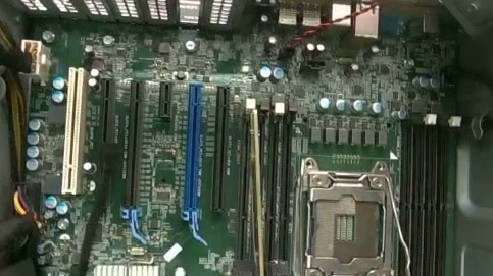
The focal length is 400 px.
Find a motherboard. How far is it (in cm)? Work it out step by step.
Location: (239, 151)
Opposite edges: (39, 187), (399, 182)
Size in the image = sqrt((399 - 39)^2 + (187 - 182)^2) = 360 px
True size: about 26.5 cm
Depth = focal length * true size / size in the image = 400 * 26.5 / 360 = 29.4 cm
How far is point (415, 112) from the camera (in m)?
0.31
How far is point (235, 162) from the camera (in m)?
0.30
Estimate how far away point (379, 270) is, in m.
0.30
